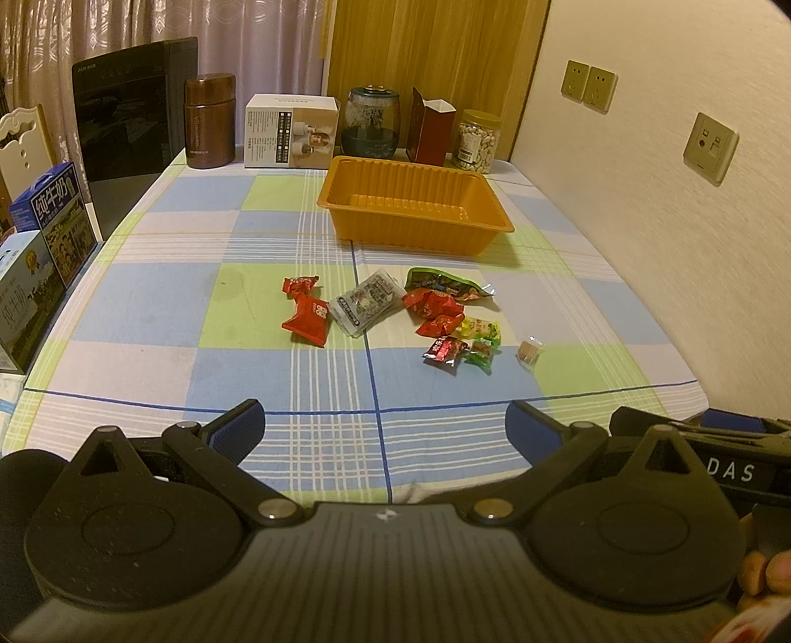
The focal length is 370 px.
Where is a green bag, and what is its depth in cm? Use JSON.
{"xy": [445, 286], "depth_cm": 43.4}
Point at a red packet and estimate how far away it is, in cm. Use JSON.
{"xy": [308, 320], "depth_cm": 36.7}
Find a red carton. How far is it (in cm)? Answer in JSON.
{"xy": [430, 131], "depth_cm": 70.5}
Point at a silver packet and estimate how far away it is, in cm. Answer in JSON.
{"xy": [367, 301], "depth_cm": 39.4}
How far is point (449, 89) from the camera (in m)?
0.763
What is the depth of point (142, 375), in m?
0.299
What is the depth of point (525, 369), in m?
0.377
